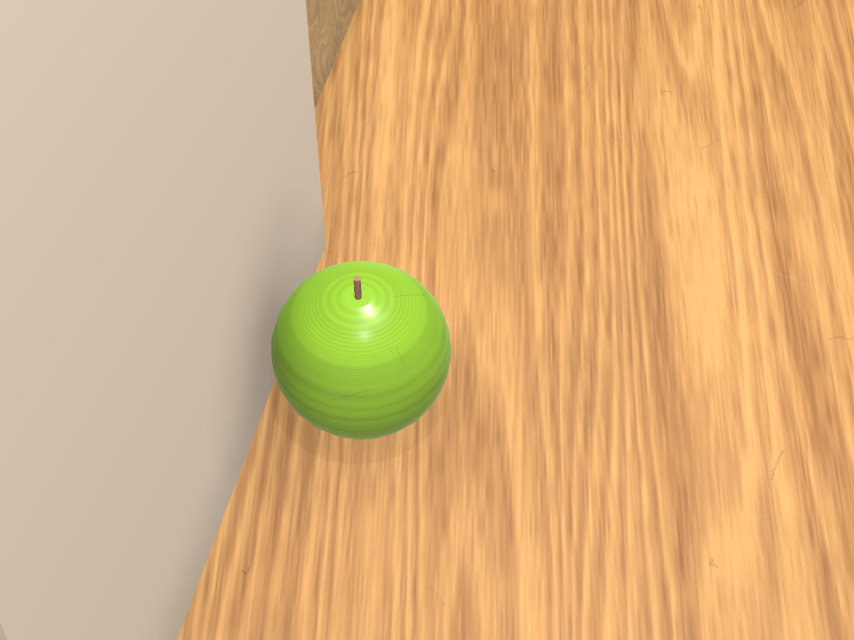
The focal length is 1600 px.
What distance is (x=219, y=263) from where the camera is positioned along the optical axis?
510mm

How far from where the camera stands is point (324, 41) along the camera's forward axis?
2.231 ft

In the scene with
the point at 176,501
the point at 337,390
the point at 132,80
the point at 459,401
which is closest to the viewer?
the point at 132,80

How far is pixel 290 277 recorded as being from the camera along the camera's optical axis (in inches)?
23.85

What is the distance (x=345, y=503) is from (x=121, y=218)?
0.192 metres

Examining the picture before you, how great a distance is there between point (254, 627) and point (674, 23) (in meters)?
0.356

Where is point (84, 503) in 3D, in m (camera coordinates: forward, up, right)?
(0.428, -0.049, -0.092)

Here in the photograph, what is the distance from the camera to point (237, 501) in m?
0.577

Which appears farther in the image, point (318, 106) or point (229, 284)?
point (318, 106)

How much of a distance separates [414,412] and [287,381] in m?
0.046

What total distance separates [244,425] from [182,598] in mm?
70

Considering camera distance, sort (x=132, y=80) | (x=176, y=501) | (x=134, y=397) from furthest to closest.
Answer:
1. (x=176, y=501)
2. (x=134, y=397)
3. (x=132, y=80)

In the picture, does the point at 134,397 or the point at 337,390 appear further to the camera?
the point at 337,390

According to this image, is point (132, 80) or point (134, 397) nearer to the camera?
point (132, 80)

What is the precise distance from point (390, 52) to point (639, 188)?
0.448 ft

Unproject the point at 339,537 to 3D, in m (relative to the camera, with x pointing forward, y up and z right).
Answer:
(0.568, -0.077, -0.031)

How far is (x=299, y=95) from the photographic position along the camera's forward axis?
0.570 metres

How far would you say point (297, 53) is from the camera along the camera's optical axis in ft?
1.827

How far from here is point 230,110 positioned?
49.3 centimetres

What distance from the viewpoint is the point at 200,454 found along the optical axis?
0.530 metres

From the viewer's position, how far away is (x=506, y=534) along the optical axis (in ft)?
1.863

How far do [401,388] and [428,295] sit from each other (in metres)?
0.038

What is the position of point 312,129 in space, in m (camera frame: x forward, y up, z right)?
(0.598, 0.071, -0.043)
